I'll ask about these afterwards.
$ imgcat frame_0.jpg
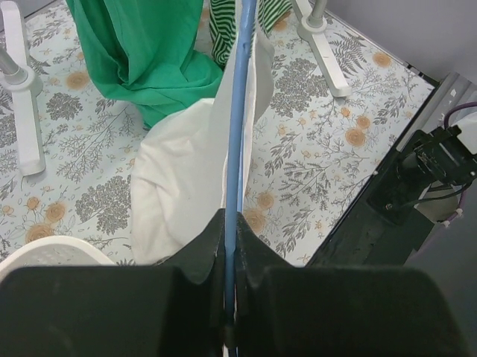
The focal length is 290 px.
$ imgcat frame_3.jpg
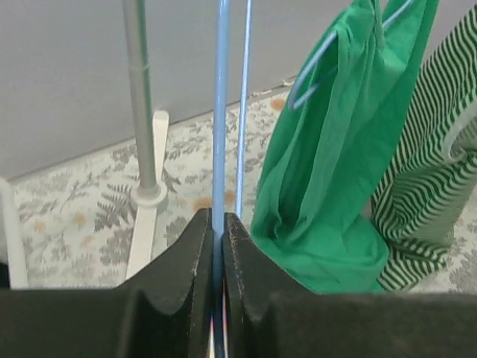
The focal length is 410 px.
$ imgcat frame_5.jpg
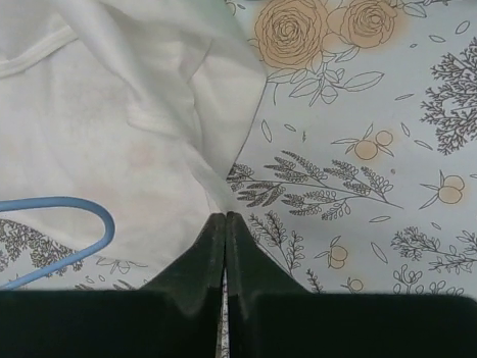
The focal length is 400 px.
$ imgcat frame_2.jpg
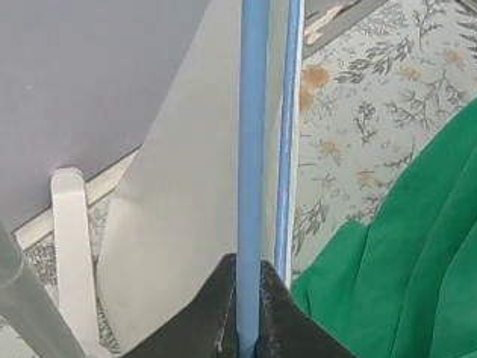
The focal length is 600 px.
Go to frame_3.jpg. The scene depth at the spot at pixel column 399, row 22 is 0.431 m.
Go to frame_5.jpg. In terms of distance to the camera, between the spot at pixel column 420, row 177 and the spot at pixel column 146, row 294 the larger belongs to the spot at pixel column 420, row 177.
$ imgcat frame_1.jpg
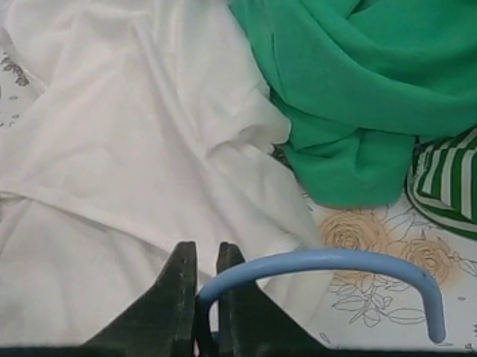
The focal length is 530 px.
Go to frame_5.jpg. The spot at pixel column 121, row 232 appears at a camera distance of 0.265 m.
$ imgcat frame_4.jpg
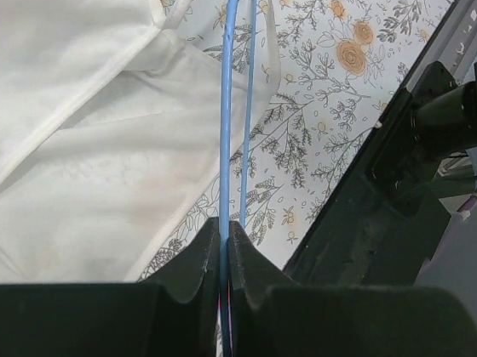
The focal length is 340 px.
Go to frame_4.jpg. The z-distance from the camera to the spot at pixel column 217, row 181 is 0.259 m.
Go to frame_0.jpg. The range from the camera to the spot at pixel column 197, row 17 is 0.461 m.
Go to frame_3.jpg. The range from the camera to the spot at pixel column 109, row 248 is 0.587 m.
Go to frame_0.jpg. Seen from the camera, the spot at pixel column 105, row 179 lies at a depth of 0.477 m.
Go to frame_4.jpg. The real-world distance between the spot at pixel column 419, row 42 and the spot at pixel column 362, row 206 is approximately 0.236 m.
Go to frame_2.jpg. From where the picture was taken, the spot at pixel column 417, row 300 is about 0.407 m away.
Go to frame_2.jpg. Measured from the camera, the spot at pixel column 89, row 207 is 0.550 m away.
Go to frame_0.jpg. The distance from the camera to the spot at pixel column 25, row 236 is 0.435 m.
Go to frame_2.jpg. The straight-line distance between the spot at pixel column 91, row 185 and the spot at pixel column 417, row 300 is 0.317 m.
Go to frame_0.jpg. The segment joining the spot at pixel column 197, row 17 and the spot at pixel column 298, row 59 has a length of 0.241 m.
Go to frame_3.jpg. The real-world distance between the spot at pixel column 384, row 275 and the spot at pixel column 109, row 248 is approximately 0.389 m.
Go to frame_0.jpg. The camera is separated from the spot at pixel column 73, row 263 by 0.403 m.
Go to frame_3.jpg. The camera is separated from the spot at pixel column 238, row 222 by 0.128 m.
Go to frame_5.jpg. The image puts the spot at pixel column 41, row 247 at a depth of 0.287 m.
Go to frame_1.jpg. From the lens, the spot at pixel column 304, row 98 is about 0.274 m away.
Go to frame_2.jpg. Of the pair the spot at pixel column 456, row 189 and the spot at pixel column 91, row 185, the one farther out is the spot at pixel column 91, row 185.
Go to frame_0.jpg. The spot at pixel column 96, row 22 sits 0.331 m from the camera.
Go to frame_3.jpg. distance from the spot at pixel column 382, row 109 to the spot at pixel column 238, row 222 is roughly 0.424 m
